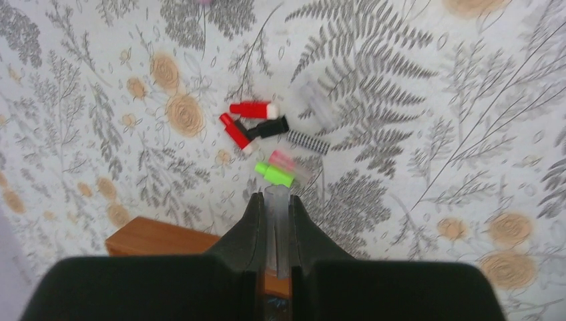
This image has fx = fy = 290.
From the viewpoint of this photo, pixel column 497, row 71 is 18 cm away.
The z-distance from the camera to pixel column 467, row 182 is 21 cm.
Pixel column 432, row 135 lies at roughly 21 cm from the camera.
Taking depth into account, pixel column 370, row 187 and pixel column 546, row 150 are 12 cm apart.
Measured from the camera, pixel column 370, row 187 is 24 cm away.
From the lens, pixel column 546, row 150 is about 19 cm away.
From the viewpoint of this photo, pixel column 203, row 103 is 25 cm away.
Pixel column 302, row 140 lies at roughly 24 cm from the camera.
